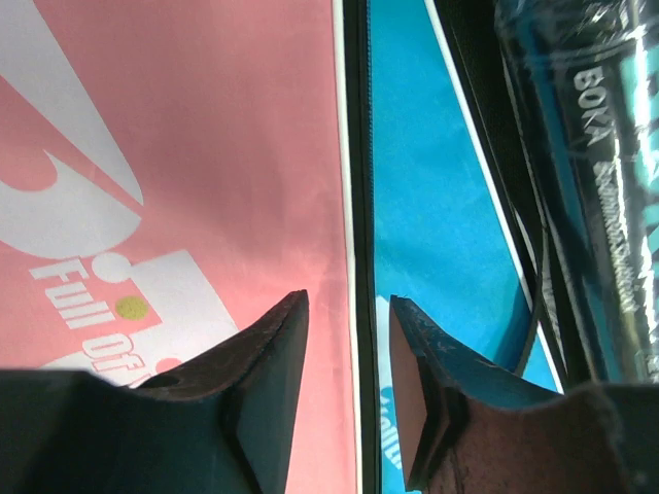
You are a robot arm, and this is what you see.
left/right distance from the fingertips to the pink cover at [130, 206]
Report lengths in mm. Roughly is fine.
left 71
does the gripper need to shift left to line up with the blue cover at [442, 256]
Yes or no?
No
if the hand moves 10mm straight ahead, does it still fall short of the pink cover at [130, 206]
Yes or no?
Yes
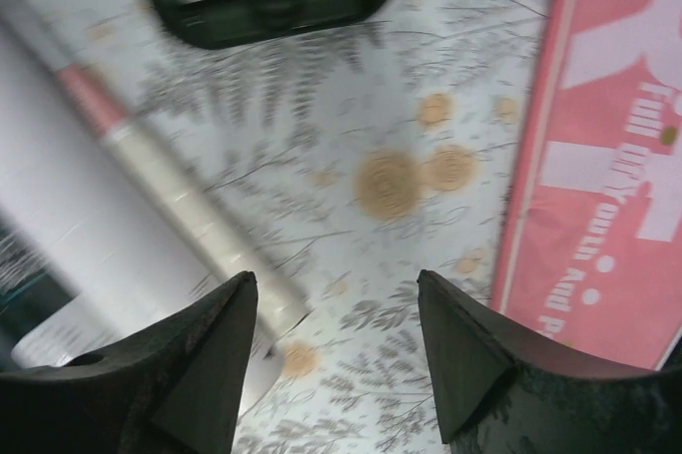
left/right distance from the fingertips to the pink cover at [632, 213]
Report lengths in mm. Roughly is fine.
right 188
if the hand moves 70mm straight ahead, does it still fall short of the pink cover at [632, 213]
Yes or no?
Yes
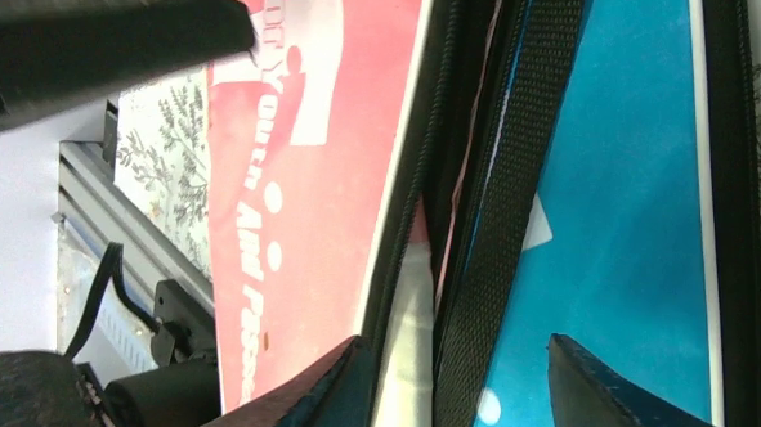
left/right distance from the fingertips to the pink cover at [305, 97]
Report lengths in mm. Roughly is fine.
left 57
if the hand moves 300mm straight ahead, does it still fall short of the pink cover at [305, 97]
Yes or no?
No
